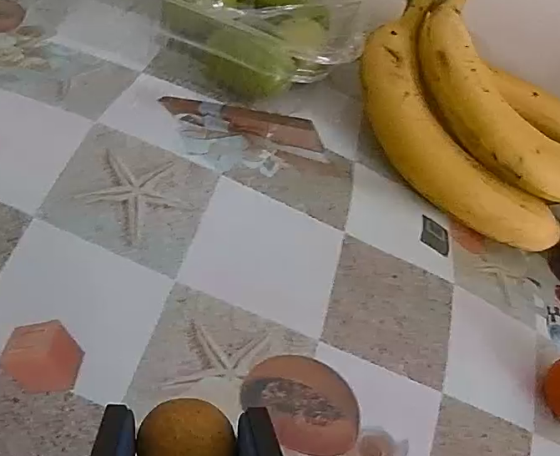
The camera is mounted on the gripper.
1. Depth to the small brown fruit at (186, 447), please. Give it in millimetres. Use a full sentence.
The small brown fruit at (186, 447) sits 109mm from the camera.
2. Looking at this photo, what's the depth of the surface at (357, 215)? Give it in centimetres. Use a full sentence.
The depth of the surface at (357, 215) is 26.9cm.
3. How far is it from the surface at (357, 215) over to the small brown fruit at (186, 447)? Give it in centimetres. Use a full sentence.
The segment joining the surface at (357, 215) and the small brown fruit at (186, 447) has a length of 18.1cm.
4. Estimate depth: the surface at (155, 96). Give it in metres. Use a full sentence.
The range from the camera to the surface at (155, 96) is 0.273m.
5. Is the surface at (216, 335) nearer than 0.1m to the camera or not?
no
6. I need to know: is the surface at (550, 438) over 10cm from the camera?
yes
